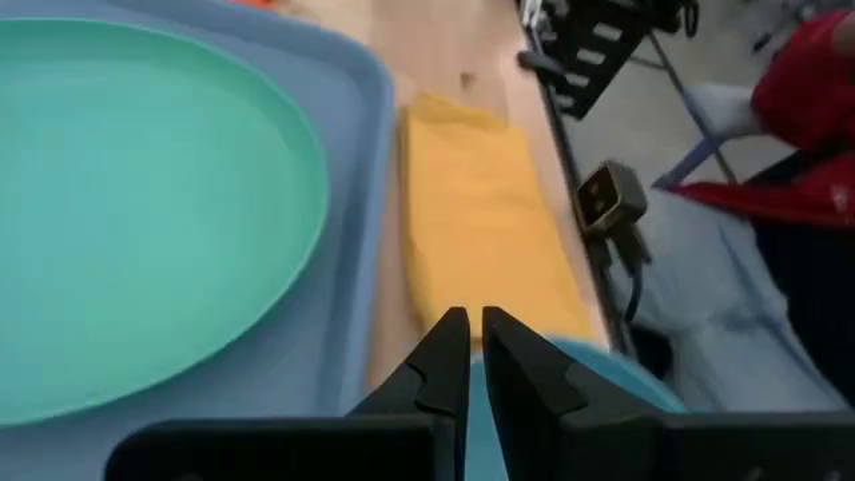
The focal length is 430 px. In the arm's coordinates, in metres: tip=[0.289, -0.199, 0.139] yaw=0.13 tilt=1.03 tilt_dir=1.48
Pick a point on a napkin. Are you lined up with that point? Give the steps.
Napkin: at (488, 213)
Spot straight below the gripper: (350, 443)
Error right in the picture ≈ 0.086 m
Error up in the picture ≈ 0.169 m
Picture right, in the arm's axes = (cos(yaw), sin(yaw)) = (cos(0.13), sin(0.13)) = (0.992, 0.130)
Picture up, in the arm's axes = (-sin(yaw), cos(yaw)) = (-0.130, 0.992)
Move = error right × picture right + error up × picture up = 0.086 × (0.992, 0.130) + 0.169 × (-0.130, 0.992) = (0.063, 0.179) m
New position = tip + move = (0.289, -0.199) + (0.063, 0.179) = (0.352, -0.020) m
Distance to move = √(0.063² + 0.179²) = 0.190 m
Lined up (within 0.02 m)? 0.190 ≥ 0.02, so no
